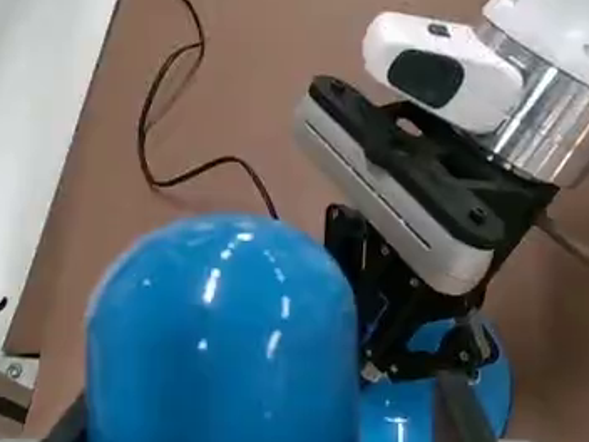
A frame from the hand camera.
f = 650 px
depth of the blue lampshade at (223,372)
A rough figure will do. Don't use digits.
four inches

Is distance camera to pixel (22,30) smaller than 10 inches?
nope

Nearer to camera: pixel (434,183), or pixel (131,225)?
pixel (434,183)

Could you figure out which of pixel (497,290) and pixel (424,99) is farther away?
pixel (497,290)

